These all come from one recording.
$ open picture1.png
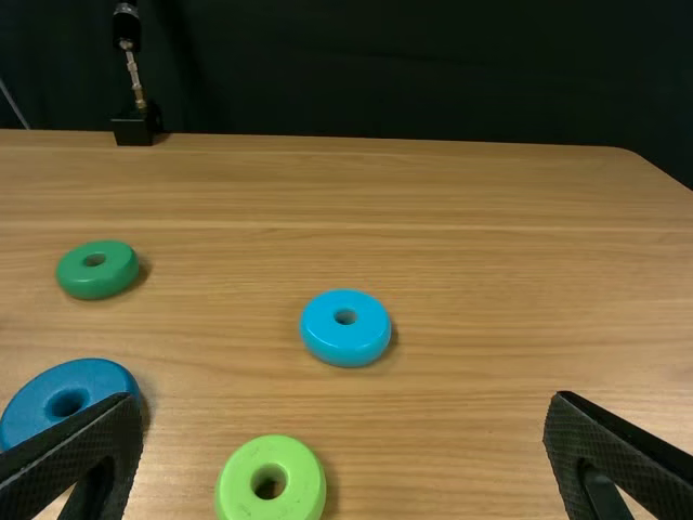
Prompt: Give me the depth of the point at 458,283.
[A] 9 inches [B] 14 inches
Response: B

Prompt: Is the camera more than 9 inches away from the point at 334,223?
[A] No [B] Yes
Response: B

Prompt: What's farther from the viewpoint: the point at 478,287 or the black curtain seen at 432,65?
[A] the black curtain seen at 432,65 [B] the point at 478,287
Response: A

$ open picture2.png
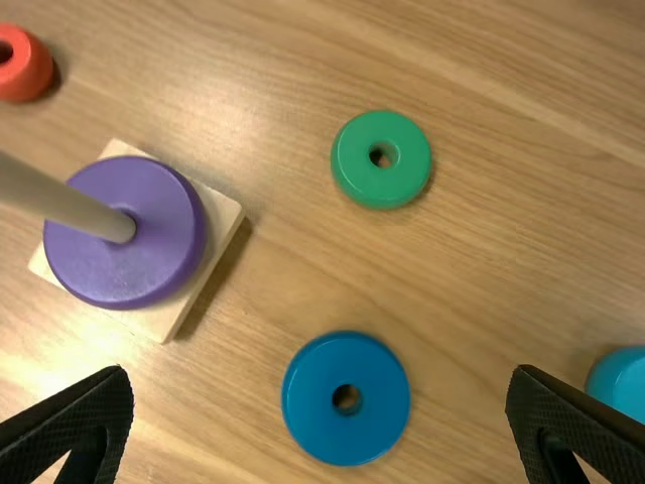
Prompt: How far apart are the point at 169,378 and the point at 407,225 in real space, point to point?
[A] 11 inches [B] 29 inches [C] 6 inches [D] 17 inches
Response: C

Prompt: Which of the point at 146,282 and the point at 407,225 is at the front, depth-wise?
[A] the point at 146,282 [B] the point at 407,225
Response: A

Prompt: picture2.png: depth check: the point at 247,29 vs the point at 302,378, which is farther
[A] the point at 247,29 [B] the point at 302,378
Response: A

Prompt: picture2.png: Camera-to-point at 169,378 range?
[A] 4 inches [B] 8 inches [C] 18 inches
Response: B

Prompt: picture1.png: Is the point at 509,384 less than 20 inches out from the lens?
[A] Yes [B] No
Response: A

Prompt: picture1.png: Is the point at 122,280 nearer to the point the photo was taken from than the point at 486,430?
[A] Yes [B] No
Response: B

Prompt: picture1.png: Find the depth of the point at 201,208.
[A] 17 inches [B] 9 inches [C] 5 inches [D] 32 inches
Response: A

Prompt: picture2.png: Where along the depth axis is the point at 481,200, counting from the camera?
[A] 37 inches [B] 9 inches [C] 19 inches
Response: B

